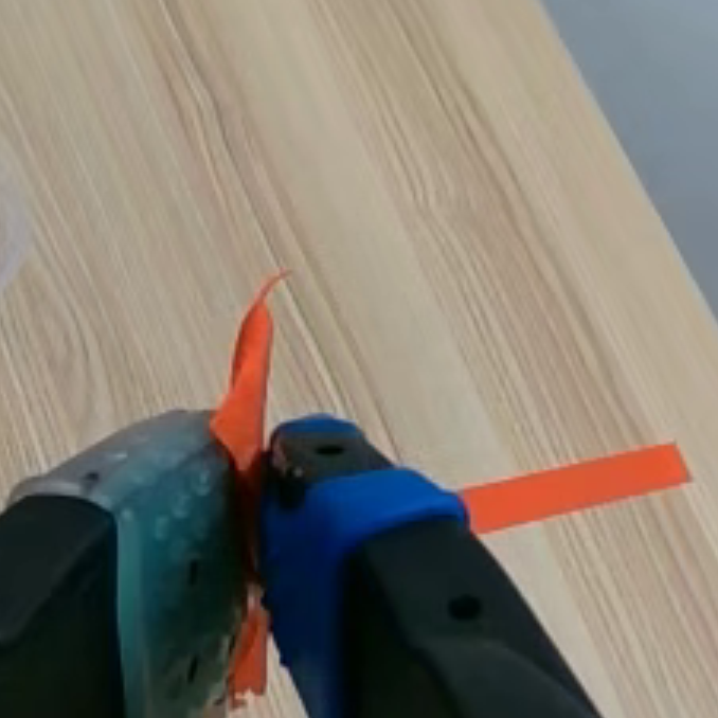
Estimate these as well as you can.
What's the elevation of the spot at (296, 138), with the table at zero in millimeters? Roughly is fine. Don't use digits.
zero millimetres

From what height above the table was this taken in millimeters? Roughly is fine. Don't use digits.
four hundred millimetres

